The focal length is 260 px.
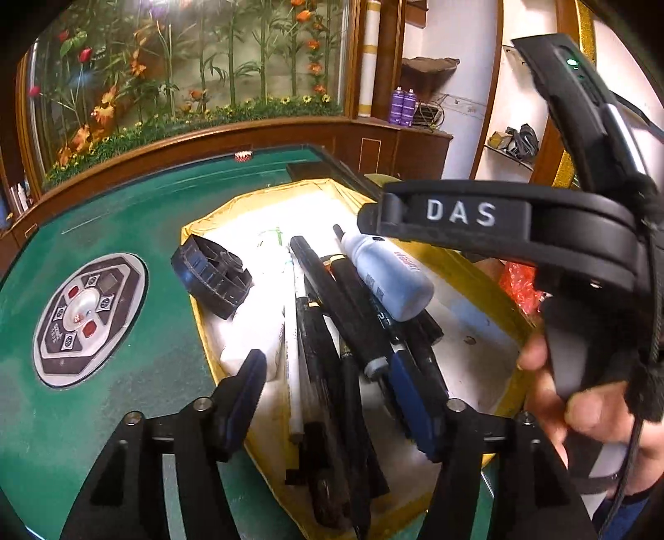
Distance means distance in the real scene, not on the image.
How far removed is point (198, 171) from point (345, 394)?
1.704ft

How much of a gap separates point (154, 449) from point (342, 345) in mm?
126

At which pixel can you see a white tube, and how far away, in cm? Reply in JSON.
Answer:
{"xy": [257, 332], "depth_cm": 14.8}

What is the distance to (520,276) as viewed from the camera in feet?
2.396

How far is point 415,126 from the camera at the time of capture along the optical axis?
115.9 cm

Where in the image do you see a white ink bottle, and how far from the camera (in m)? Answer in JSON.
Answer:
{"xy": [390, 278], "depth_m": 0.159}

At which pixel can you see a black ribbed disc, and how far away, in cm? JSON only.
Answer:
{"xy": [211, 278], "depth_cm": 15.7}

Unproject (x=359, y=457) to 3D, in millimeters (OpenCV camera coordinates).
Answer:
(16, 86, 107)

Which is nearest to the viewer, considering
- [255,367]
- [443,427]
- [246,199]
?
[443,427]

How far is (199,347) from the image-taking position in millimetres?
177

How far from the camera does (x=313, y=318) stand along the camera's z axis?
0.564 ft

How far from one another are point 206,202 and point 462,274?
355mm

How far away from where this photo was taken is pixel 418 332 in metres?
0.171

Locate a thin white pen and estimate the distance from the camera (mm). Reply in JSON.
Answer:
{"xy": [294, 365], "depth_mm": 145}

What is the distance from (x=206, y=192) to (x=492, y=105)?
3.651 ft

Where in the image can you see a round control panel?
[86,311]

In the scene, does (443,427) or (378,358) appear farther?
(378,358)

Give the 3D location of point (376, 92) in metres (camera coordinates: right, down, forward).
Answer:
(0.285, -1.137, 1.159)

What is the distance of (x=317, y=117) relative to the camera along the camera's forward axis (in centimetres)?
108.4

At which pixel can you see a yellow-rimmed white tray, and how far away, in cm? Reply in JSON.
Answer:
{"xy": [469, 266], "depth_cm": 18.0}

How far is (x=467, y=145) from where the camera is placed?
1138 mm

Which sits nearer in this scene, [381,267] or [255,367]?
[255,367]

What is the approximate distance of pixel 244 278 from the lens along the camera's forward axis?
0.648ft
